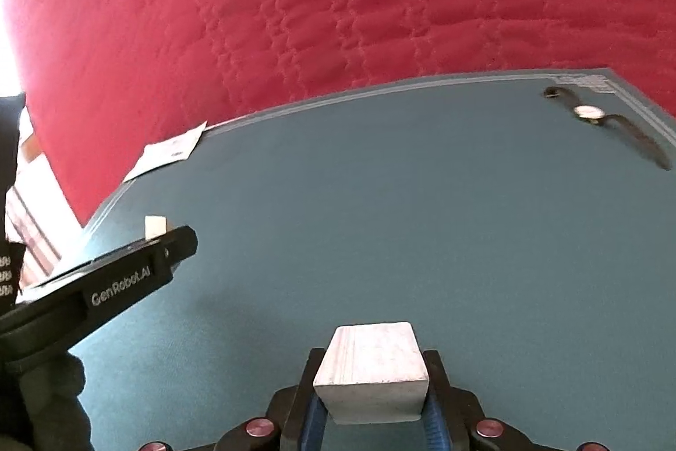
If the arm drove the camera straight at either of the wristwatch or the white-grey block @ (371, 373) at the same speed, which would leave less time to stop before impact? The white-grey block.
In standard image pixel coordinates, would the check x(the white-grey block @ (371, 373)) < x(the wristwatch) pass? Yes.
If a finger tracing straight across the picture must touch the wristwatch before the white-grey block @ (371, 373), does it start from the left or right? Right.
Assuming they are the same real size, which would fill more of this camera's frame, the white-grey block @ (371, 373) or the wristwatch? The white-grey block.
